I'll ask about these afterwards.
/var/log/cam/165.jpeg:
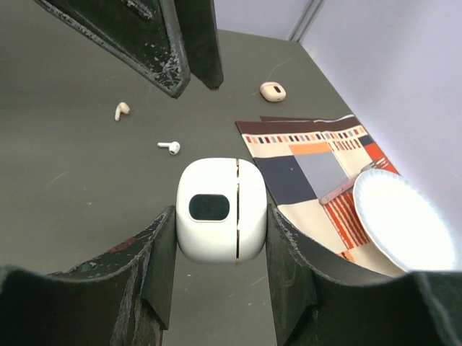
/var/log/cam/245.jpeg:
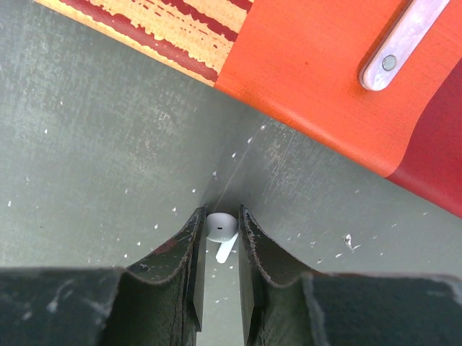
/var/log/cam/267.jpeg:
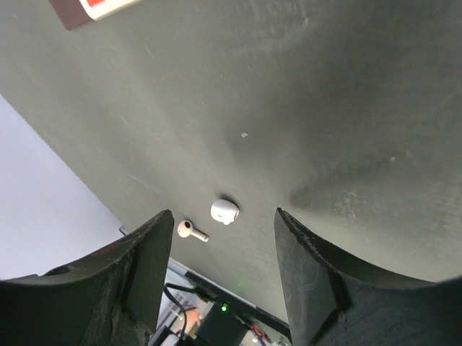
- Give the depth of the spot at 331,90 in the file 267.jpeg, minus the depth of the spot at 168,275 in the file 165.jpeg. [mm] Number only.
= -24
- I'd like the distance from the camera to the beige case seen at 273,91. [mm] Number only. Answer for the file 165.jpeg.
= 572
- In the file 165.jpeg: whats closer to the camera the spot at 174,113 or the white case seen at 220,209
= white case seen at 220,209
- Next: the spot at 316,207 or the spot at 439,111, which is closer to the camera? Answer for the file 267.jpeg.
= spot at 439,111
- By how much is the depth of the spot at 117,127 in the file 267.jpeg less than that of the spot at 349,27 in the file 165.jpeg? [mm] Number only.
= 497
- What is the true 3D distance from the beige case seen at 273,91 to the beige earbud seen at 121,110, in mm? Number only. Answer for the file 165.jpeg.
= 302
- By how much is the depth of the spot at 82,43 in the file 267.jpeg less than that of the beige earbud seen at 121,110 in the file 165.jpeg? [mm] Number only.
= 259
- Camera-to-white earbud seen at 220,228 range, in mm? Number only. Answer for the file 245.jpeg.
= 142
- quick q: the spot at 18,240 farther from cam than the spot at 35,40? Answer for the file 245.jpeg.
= Yes
